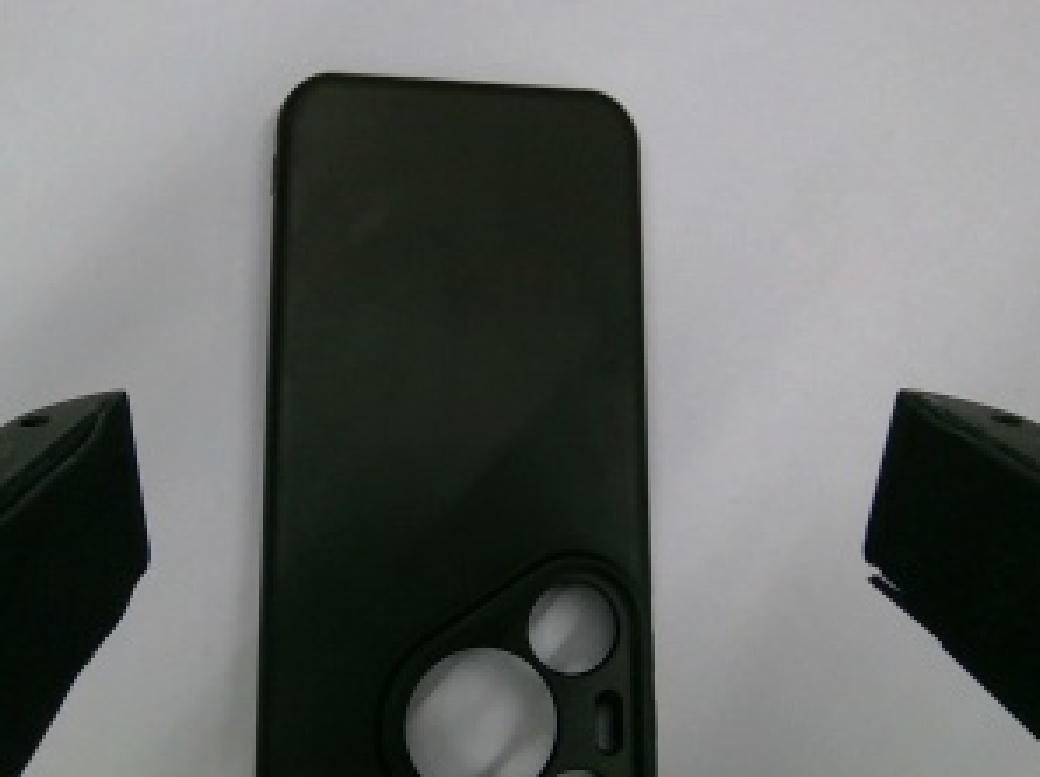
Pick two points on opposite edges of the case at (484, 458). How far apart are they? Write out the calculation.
True size ~ 7.7 cm
Edges: (267, 458), (646, 458)
Size in pixels = 646 - 267 = 379 px
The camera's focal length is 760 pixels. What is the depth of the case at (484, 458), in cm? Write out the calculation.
Distance from the camera = focal length * true size / size in pixels = 760 * 7.7 / 379 = 15.4 cm
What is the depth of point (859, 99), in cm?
18.4
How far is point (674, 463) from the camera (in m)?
0.167
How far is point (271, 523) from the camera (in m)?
0.148
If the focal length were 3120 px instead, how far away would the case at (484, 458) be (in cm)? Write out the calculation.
Distance from the camera = focal length * true size / size in pixels = 3120 * 7.7 / 379 = 63.4 cm
